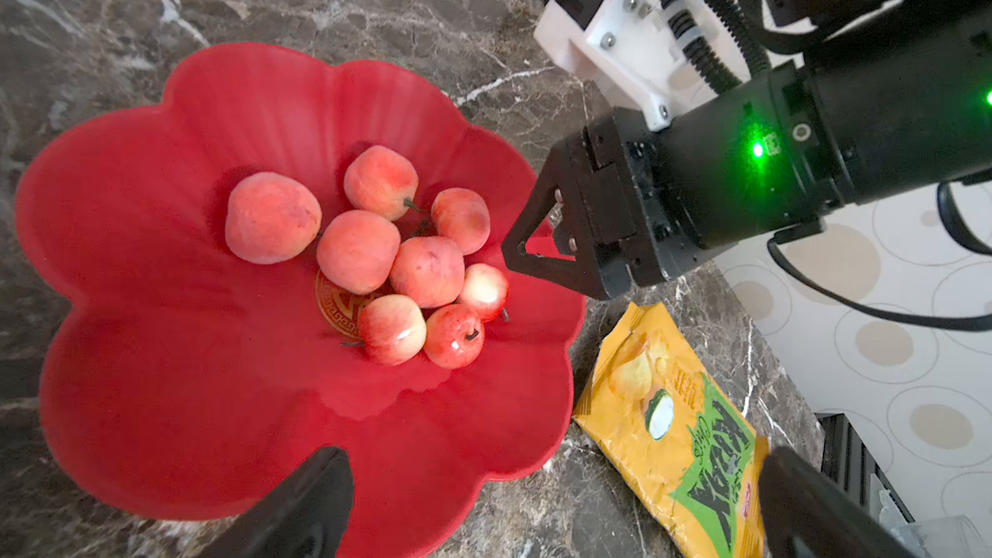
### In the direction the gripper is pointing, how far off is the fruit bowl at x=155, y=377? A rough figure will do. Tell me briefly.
Around 55 mm to go.

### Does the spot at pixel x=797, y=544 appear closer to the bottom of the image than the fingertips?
Yes.

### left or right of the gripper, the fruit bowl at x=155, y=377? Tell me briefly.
Left for the fruit bowl at x=155, y=377.

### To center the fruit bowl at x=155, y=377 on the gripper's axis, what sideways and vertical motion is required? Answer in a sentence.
Shift 149 mm to the left and 28 mm down.

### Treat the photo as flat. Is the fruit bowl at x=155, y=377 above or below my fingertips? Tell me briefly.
In the photo, the fruit bowl at x=155, y=377 is above the fingertips.

